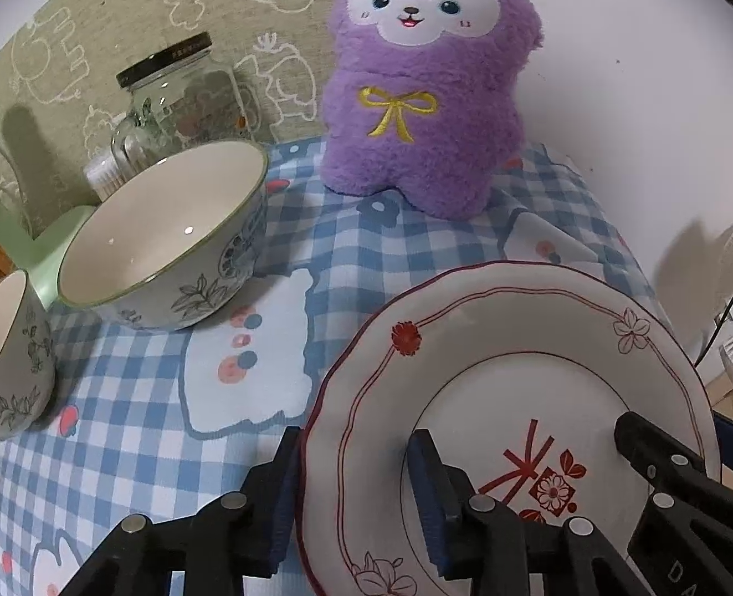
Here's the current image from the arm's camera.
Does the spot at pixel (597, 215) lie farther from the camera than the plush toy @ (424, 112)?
yes

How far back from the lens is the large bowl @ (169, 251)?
The depth is 18.0 cm.

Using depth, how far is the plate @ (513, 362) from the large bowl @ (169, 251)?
The distance is about 19.6 cm.

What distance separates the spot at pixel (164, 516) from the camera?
11.2 cm from the camera.

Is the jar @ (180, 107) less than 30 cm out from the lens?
yes

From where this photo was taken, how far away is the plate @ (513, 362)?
About 13.8 cm.

